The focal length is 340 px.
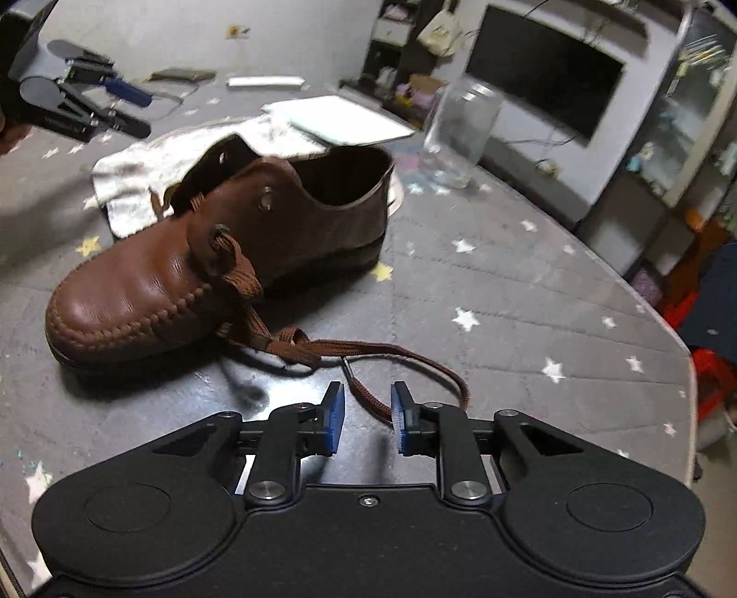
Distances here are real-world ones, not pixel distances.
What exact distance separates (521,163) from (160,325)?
86.92 inches

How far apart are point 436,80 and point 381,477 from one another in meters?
2.660

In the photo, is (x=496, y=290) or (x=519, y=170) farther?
(x=519, y=170)

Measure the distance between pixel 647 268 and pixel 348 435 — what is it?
2054mm

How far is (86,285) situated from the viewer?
0.448ft

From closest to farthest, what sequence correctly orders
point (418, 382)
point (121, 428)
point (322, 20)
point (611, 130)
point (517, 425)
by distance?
point (517, 425) → point (121, 428) → point (418, 382) → point (611, 130) → point (322, 20)

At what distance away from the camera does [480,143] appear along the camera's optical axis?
15.29 inches

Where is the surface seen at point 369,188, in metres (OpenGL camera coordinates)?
(0.001, 0.087, -0.249)

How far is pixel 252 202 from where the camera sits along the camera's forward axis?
15.3cm

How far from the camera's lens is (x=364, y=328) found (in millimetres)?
231

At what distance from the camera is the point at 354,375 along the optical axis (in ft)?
0.672

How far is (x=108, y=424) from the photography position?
0.139m

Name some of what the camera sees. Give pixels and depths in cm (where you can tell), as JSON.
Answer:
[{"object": "loose lace", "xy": [369, 396]}, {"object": "tabletop", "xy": [507, 276], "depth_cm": 31.9}, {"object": "shoe", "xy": [217, 258], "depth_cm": 15.3}]

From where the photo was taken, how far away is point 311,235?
7.40 inches

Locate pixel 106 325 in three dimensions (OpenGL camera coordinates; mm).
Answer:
(-129, -10, -133)

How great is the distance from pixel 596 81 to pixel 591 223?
0.921 metres

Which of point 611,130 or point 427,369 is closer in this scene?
point 427,369

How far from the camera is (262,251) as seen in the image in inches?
6.68
